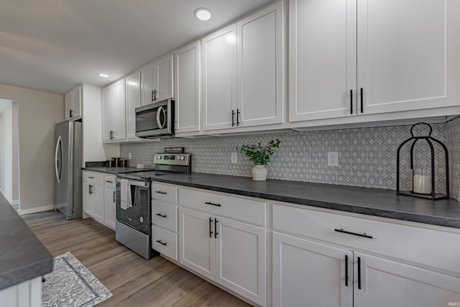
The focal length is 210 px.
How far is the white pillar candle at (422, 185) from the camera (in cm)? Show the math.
Opposite edges: (422, 174), (422, 194)
Physical size ≈ 12.1 cm
Size in pixels = 194 − 174 = 20 px
Depth = focal length × physical size / size in pixels = 210 × 12.1 / 20 = 127.0 cm
